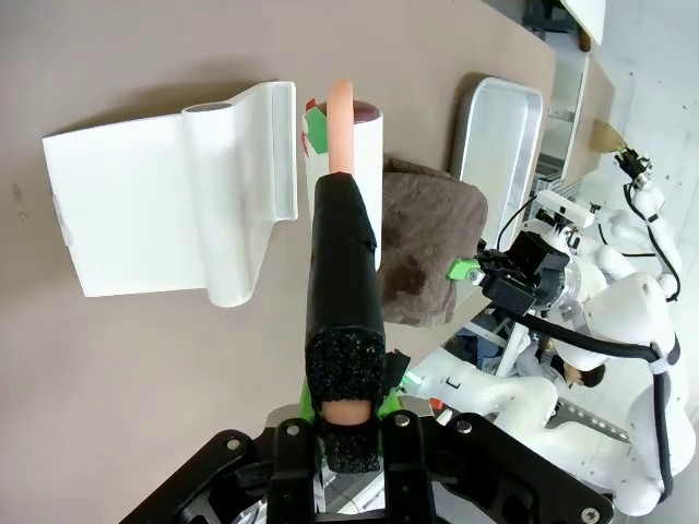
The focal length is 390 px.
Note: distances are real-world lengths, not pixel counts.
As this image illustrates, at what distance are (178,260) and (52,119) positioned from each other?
0.110m

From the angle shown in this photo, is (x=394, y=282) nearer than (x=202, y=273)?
No

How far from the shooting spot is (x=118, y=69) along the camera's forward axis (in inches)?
6.56

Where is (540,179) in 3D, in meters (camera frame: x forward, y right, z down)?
(1.675, 0.859, -0.482)

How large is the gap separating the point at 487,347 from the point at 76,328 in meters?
2.534

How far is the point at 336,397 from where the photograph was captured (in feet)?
0.356

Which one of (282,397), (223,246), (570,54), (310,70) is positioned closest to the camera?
(223,246)

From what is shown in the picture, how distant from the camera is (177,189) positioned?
18.2 centimetres

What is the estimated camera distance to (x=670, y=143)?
97.35 inches

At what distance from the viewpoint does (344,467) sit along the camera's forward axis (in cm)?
12.0

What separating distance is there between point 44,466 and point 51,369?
94mm

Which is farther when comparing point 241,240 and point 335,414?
point 241,240

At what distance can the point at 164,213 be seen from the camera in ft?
0.614

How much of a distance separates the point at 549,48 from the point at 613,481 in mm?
891

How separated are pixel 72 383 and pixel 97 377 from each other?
0.020m

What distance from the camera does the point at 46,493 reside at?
0.215 metres

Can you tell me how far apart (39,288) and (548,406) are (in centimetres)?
96.0

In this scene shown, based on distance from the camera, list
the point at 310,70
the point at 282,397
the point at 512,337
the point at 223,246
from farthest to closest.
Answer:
the point at 512,337
the point at 282,397
the point at 310,70
the point at 223,246

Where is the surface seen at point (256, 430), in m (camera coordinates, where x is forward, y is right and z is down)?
(0.406, -0.112, 0.165)

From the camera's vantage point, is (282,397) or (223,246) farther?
(282,397)

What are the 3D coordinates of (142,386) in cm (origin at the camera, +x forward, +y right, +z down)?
(26.7, -16.6, 8.1)

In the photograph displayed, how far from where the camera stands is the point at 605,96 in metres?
1.861

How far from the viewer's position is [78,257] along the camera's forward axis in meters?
0.189
